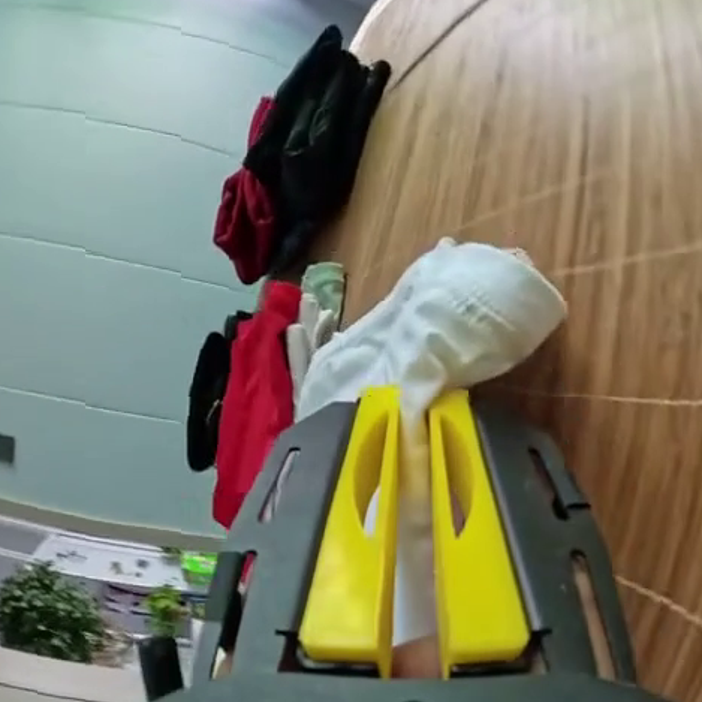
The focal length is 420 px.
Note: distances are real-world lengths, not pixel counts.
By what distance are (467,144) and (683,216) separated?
0.846ft

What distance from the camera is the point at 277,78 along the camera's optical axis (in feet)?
7.021

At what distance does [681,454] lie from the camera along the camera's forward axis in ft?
0.423

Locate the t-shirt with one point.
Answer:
[443,322]

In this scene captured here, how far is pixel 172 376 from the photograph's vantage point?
1.996 meters

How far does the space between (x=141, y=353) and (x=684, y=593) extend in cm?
216.3

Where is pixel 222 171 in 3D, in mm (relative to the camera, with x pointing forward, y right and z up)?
(2050, -671, 916)

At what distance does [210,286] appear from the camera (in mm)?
2060

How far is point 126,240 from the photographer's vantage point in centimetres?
190.8

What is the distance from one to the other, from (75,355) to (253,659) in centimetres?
219.7

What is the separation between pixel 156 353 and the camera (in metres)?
1.967

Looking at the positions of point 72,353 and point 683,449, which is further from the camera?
point 72,353

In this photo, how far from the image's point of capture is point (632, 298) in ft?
0.559

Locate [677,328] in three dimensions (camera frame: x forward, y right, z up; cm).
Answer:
(14.6, 13.8, 1.4)

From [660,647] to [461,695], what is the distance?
14.2cm

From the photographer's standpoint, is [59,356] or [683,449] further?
[59,356]

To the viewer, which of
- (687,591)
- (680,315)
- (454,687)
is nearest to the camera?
(454,687)

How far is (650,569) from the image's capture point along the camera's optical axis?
124 millimetres
